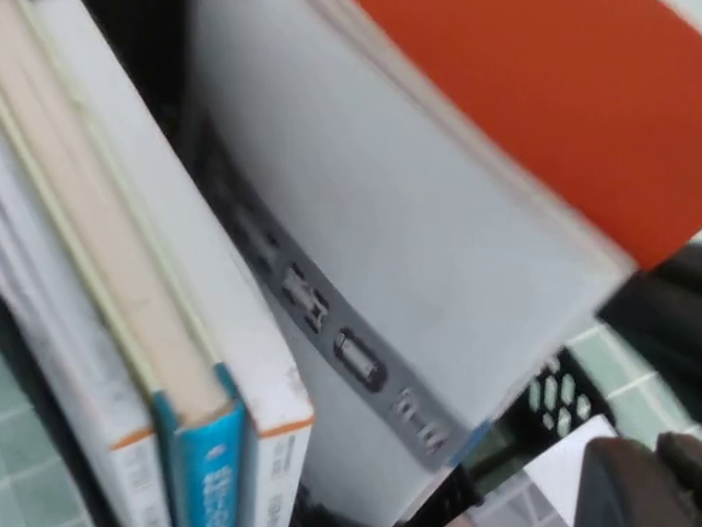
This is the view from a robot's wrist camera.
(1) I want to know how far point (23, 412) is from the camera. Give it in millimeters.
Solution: 559 millimeters
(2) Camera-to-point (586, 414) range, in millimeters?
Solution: 463 millimeters
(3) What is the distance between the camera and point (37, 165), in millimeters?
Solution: 290 millimeters
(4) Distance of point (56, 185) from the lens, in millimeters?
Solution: 289 millimeters
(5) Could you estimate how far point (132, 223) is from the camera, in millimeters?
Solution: 281 millimeters
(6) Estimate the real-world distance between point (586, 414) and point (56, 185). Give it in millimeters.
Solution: 302 millimeters
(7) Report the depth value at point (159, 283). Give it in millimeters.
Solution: 272 millimeters
